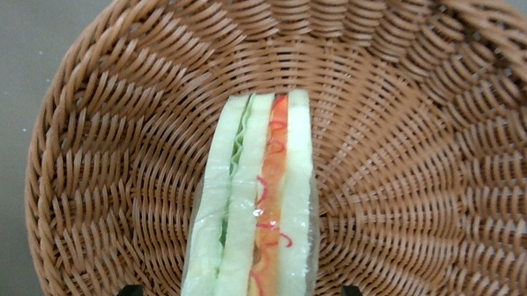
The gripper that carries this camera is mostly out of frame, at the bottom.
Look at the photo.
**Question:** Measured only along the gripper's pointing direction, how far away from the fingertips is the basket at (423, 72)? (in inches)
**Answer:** around 1.8 in

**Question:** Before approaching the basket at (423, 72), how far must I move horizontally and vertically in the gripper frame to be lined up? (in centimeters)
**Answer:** right by 9.8 cm; up by 10.8 cm

